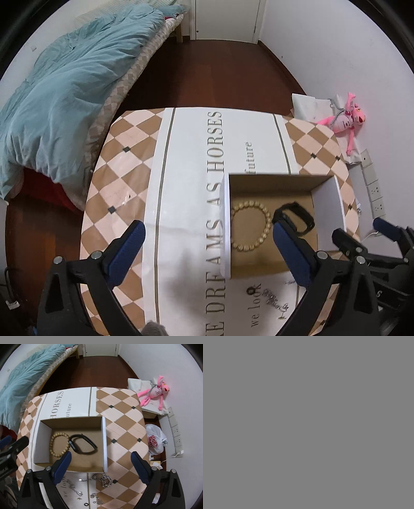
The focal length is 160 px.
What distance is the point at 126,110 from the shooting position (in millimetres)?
929

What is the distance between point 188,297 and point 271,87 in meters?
1.406

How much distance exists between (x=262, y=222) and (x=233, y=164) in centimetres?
10.7

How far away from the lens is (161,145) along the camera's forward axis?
281 mm

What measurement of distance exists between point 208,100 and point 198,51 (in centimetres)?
93.4

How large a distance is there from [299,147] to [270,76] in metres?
1.299

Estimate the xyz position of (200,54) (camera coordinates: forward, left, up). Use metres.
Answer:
(1.320, 0.081, 1.284)

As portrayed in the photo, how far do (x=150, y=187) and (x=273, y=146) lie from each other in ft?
0.776

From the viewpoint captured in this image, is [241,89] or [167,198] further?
[241,89]

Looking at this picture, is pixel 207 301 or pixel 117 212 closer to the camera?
pixel 207 301

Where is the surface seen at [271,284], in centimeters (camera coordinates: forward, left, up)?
(18.7, -9.7, -16.6)

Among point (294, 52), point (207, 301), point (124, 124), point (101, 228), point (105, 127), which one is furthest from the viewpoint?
point (294, 52)

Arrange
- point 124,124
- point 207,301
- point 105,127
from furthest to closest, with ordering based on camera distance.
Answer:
1. point 105,127
2. point 124,124
3. point 207,301

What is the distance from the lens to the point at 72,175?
0.764 ft

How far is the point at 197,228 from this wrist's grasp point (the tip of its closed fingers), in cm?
10.3

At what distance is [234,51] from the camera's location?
1388 mm

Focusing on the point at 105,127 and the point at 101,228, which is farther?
the point at 105,127

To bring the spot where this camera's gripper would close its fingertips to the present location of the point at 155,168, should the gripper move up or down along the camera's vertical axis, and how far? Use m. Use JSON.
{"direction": "up", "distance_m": 0.048}

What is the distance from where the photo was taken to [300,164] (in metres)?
0.274

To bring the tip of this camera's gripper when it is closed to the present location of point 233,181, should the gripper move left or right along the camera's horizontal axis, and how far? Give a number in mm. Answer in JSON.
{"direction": "right", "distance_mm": 33}

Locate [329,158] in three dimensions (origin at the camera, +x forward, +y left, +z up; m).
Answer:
(0.285, -0.275, 0.039)

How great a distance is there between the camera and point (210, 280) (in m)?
0.192

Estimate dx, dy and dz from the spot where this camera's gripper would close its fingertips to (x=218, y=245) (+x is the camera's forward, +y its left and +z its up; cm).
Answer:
(8.4, -1.5, -6.6)

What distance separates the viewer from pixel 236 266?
0.199 m

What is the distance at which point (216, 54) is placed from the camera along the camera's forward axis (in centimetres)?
133.8

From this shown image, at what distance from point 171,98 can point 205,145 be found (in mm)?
875

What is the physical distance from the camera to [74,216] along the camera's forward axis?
61.6 centimetres
